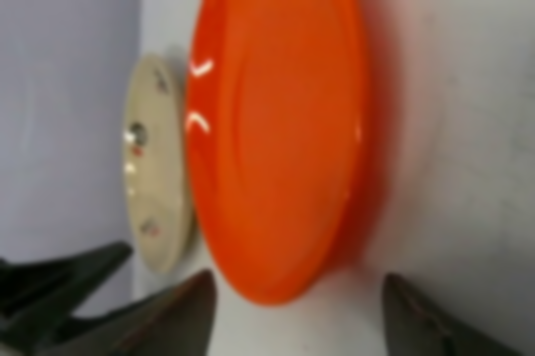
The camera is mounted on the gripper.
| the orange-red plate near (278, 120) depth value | 18.9 cm |
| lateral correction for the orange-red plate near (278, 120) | left |
